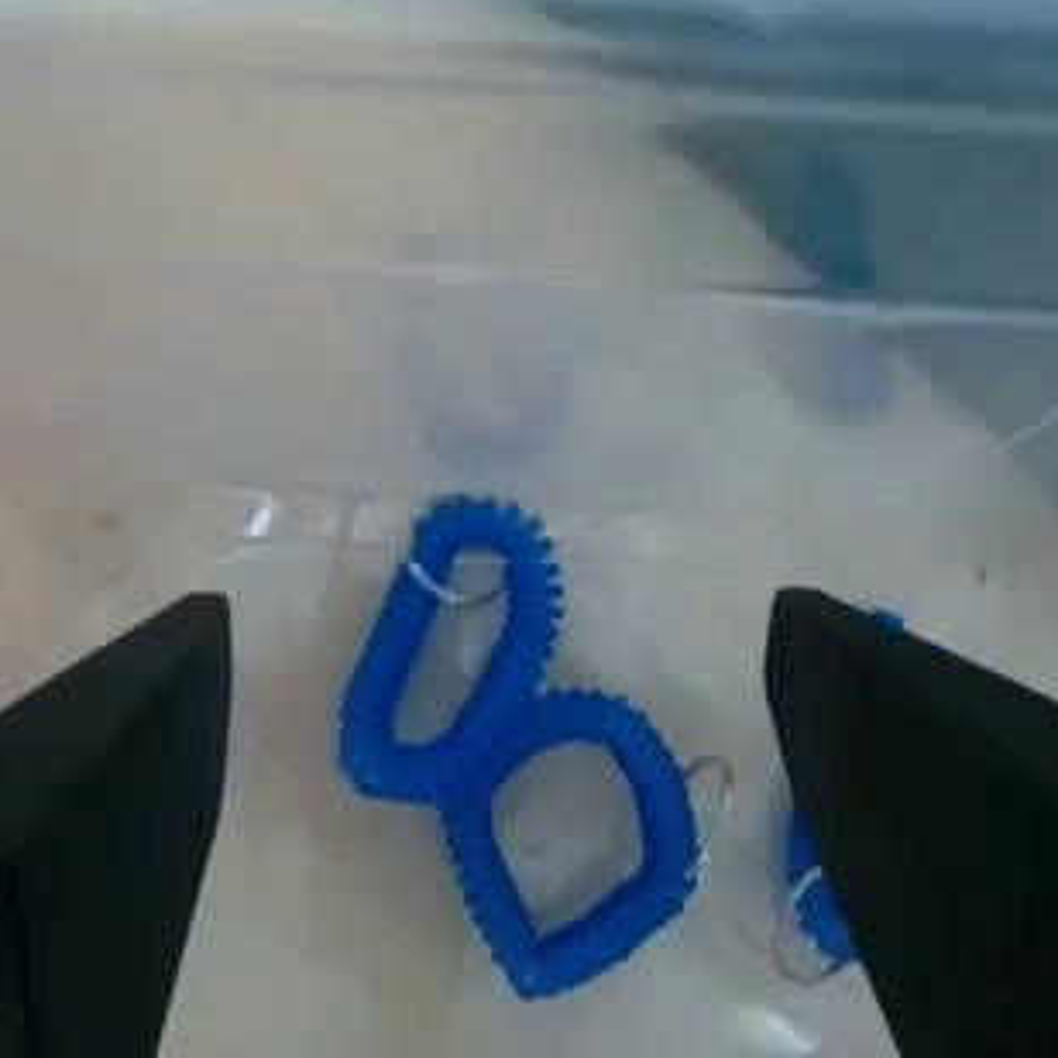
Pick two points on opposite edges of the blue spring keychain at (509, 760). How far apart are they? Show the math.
True size ≈ 8.6 cm
Edges: (397, 573), (627, 956)
Size in pixels = √((627 - 397)² + (956 - 573)²) = 447 px
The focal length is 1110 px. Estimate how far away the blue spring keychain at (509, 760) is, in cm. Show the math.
Depth = focal length × true size / size in pixels = 1110 × 8.6 / 447 = 21.4 cm
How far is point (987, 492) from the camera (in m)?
0.24
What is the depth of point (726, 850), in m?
0.22
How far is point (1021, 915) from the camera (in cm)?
7.0
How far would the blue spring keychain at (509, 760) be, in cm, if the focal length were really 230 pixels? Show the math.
Depth = focal length × true size / size in pixels = 230 × 8.6 / 447 = 4.4 cm
